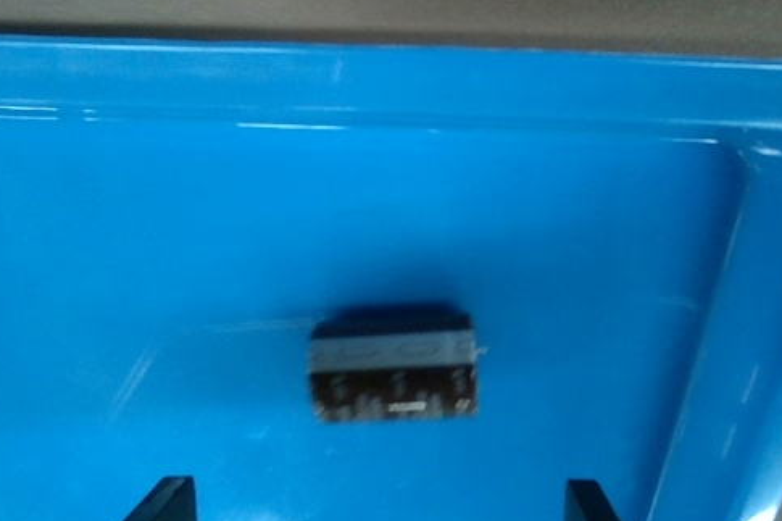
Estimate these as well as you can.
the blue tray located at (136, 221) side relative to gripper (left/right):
left
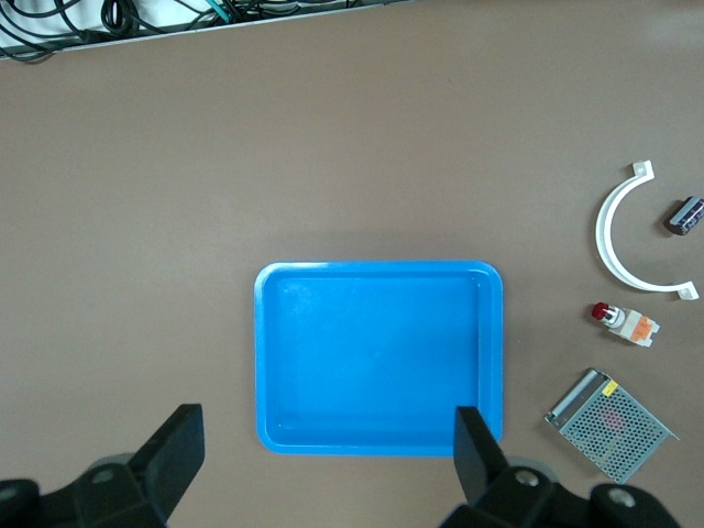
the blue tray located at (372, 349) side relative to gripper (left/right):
right
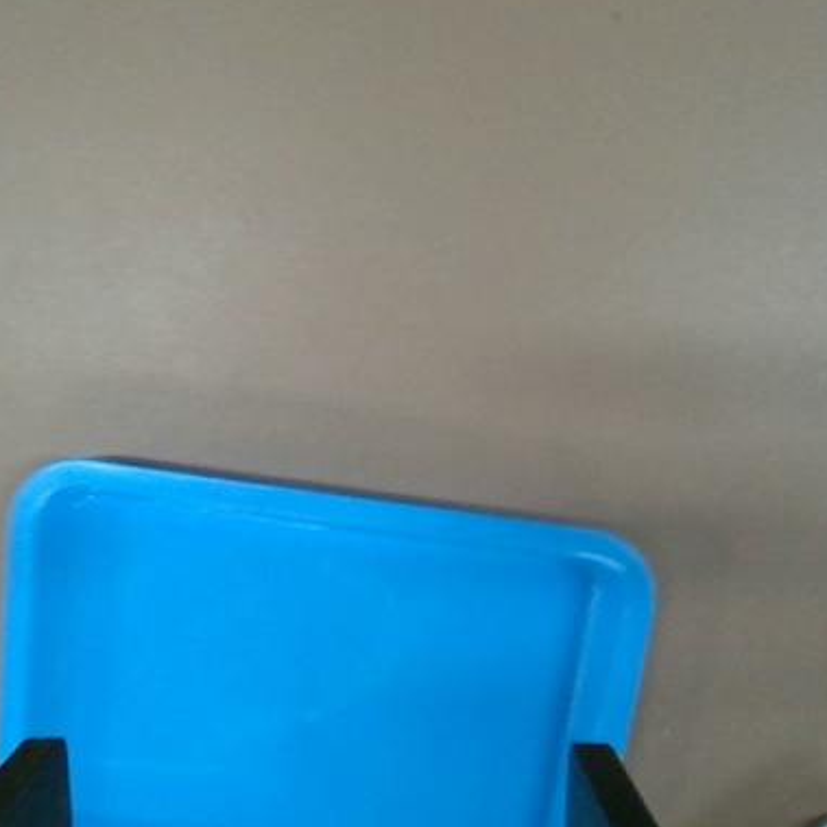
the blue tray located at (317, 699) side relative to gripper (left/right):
left
